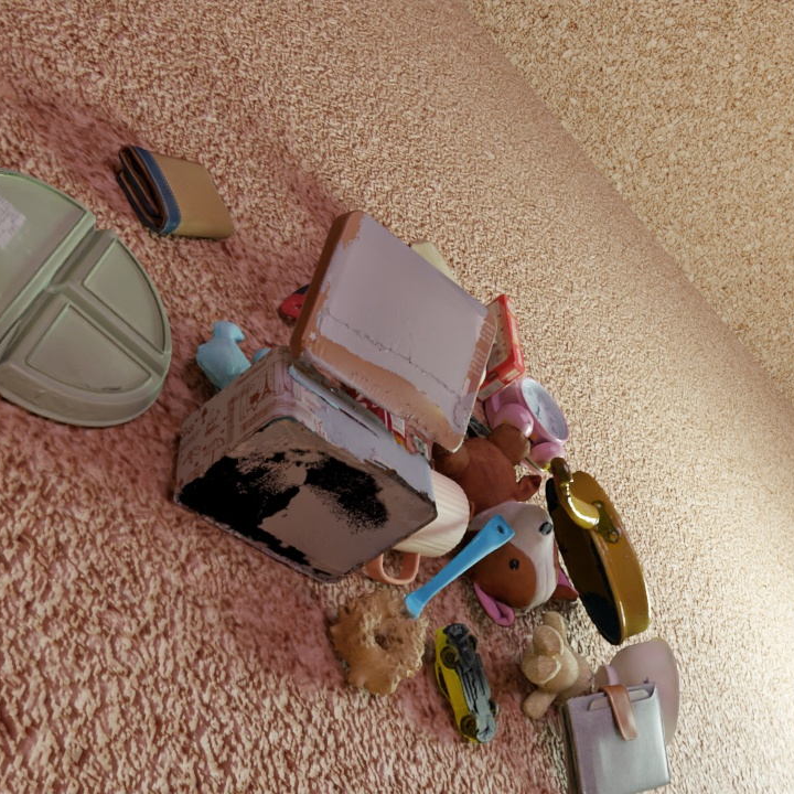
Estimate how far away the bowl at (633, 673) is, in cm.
108.4
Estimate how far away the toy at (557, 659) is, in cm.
97.2
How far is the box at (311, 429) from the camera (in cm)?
78.7
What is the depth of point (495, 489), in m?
0.96
